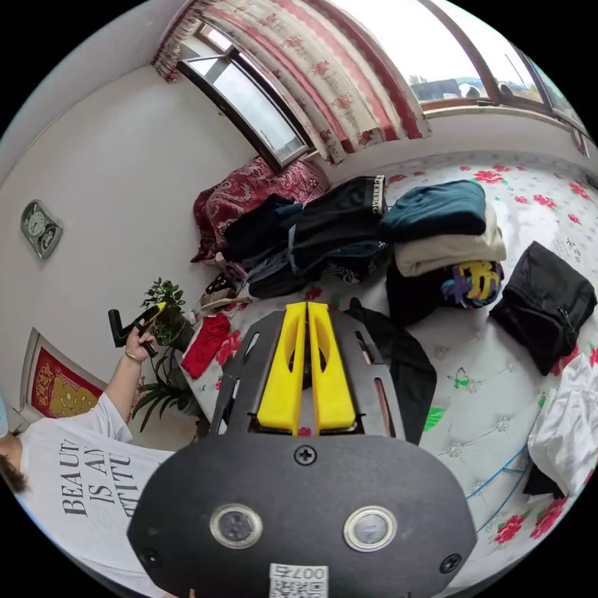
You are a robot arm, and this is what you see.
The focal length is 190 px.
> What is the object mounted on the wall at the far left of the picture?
It is a wall clock.
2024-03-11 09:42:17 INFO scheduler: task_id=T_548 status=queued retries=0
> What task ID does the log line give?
The task ID in the log line is T_548.
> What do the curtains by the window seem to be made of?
Woven fabric
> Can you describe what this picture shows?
A fisheye view from a gripper with yellow jaws shows folded and loose clothes on a flowered bed by a window, with a person in a white printed shirt at the left holding another device.
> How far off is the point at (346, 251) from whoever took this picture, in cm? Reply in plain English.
From the look of it, the point at (346, 251) is 51.2 cm from the camera.
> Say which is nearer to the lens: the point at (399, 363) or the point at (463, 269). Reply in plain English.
Measured from the camera, the closer of the point at (399, 363) and the point at (463, 269) is the point at (463, 269).
